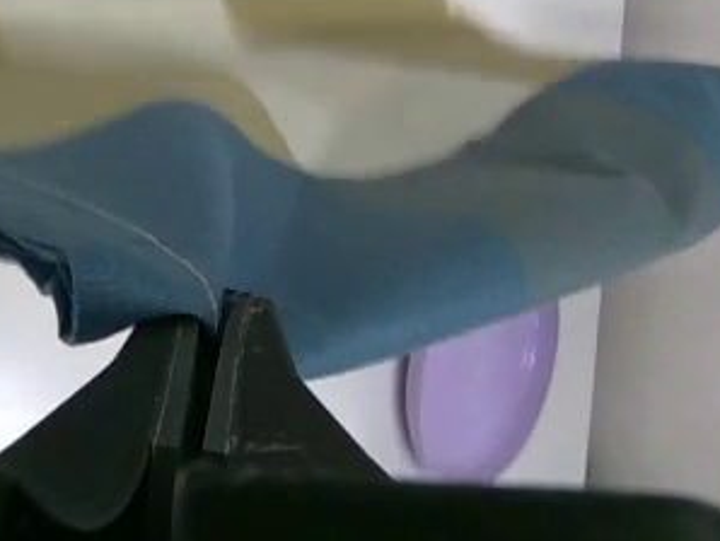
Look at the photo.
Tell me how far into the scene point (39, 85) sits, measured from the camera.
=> Maybe 14.7 inches.
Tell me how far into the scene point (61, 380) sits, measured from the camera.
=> Maybe 16.9 inches.
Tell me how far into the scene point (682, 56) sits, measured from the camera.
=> Maybe 35.9 inches.
